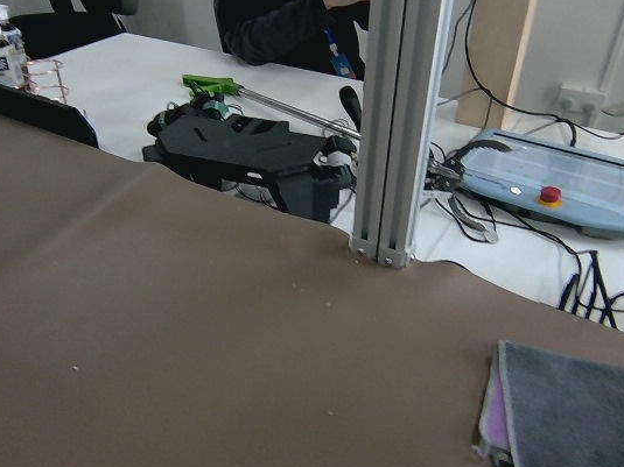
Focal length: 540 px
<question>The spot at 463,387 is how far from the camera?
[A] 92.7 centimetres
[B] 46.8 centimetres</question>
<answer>B</answer>
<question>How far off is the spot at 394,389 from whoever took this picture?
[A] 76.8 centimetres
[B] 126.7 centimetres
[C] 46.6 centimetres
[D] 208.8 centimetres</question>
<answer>C</answer>
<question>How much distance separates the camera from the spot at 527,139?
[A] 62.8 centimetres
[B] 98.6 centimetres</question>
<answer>B</answer>
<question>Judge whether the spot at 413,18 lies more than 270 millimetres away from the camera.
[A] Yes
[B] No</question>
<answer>A</answer>
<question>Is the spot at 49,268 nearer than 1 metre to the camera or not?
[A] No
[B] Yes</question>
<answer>B</answer>
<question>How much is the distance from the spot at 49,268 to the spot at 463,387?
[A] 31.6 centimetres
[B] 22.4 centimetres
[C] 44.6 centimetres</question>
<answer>C</answer>
